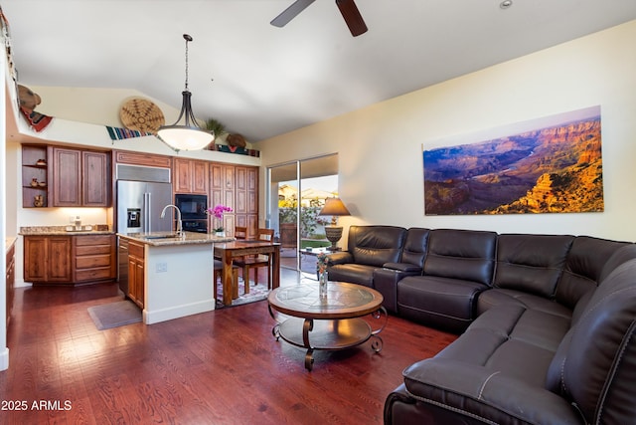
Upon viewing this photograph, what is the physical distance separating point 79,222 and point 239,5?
4.63 metres

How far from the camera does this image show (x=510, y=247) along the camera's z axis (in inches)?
123

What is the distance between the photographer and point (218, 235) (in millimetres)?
4098

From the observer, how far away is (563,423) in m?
0.89

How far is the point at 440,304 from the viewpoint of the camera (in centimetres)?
296

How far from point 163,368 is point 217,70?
13.8 feet

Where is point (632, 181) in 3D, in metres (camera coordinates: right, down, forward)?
(2.80, -0.27, 2.66)

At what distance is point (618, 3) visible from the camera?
8.36 ft

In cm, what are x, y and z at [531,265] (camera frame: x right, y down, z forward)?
(207, 51, 291)

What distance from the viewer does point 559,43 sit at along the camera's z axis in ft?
9.82

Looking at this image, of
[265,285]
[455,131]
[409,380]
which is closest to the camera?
[409,380]

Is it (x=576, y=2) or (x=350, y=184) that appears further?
(x=350, y=184)

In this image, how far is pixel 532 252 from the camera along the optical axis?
293cm

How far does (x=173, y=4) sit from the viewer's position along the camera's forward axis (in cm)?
341

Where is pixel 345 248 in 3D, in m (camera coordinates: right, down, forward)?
(0.47, 0.62, 5.20)

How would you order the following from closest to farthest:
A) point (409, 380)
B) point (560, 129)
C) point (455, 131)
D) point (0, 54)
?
1. point (409, 380)
2. point (0, 54)
3. point (560, 129)
4. point (455, 131)

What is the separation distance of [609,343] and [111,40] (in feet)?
18.0

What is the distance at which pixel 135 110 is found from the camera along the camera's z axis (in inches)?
223

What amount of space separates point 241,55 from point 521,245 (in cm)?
418

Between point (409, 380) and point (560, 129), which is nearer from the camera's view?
point (409, 380)

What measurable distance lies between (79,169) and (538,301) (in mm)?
6655

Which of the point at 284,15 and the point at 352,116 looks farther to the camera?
the point at 352,116

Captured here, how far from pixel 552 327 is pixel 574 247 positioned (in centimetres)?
105
